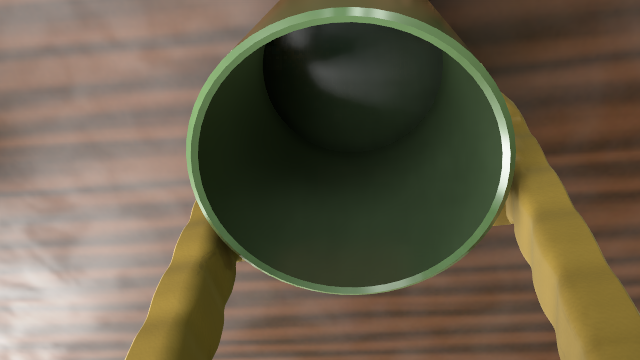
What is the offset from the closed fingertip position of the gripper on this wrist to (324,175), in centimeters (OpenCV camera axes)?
(-1.4, 0.7, 1.2)

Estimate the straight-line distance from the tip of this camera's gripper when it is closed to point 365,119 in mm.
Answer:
28

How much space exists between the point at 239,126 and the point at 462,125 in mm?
74

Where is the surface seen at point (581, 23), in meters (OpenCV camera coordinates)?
(0.100, -0.060, 0.179)

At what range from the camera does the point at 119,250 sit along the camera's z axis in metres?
0.255

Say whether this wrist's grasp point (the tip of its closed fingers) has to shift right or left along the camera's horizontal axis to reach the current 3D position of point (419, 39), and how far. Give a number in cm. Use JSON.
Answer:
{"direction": "right", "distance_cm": 2.2}

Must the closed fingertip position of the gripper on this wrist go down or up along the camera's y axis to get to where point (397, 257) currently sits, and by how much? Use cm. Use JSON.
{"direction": "down", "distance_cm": 3.3}

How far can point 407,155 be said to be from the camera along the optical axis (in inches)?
7.36

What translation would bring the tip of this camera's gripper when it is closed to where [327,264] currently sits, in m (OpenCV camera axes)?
(-0.013, 0.035, -0.030)

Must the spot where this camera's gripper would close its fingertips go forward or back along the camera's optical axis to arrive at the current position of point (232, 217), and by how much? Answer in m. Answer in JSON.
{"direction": "back", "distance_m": 0.040}

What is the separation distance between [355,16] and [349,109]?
100 millimetres

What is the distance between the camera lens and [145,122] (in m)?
0.214

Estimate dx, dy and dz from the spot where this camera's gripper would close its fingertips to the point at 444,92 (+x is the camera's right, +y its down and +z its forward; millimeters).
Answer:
(32, -25, 4)

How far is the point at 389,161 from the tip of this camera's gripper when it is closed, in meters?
0.020

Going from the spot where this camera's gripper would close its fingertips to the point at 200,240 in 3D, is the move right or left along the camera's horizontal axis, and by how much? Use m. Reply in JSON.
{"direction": "left", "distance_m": 0.049}

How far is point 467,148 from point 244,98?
3.02 inches

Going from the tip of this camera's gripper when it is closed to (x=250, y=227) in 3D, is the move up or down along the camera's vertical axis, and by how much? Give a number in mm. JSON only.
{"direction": "down", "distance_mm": 23}

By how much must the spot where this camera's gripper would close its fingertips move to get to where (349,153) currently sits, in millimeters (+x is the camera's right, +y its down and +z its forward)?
(-3, -3, 30)

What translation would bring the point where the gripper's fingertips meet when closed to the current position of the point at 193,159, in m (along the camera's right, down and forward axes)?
(-0.048, 0.004, -0.058)

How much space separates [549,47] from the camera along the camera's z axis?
0.605 feet
